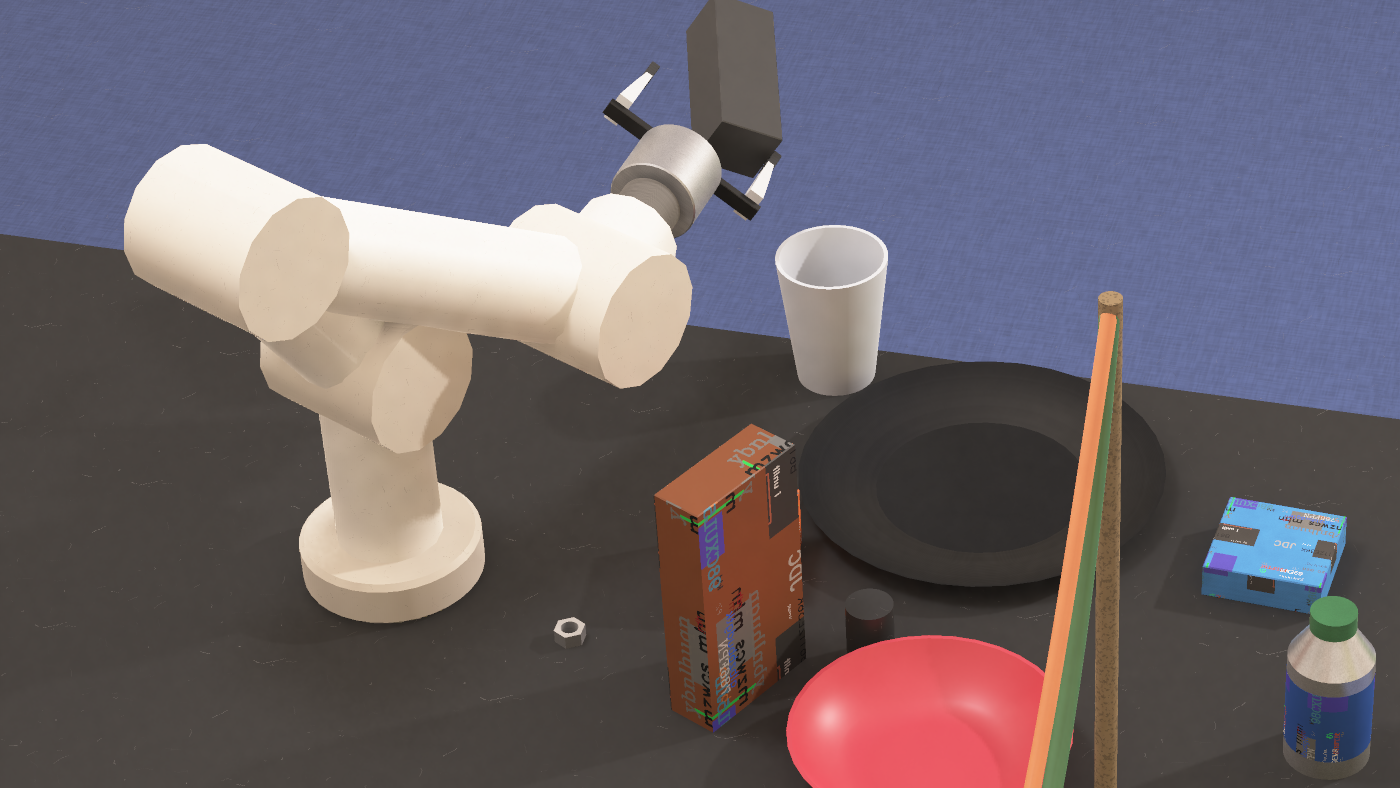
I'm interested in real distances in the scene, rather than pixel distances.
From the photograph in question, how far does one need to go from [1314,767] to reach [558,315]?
0.580 meters

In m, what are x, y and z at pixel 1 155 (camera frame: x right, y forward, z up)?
(-0.889, 4.754, 0.304)

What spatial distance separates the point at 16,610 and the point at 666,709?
476mm

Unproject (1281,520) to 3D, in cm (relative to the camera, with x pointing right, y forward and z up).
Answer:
(40.1, 257.4, -8.7)

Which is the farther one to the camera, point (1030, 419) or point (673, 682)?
point (1030, 419)

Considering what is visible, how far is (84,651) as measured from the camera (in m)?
2.575

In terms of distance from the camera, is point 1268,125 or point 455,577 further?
point 1268,125

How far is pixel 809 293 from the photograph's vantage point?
8.849ft

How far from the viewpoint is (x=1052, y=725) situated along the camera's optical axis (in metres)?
2.045

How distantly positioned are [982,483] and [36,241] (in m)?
0.823

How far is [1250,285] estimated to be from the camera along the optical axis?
4.369 metres

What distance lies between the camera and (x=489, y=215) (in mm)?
4579

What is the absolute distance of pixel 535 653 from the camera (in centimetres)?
254.6

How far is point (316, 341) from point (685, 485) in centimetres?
26.0

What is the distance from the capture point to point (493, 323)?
248.1 cm

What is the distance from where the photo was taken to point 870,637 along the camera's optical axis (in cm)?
248.9

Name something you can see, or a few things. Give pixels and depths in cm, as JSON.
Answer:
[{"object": "cup", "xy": [833, 305], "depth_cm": 270.0}, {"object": "nut", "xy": [569, 632], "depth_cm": 256.1}]

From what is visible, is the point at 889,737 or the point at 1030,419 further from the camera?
the point at 1030,419
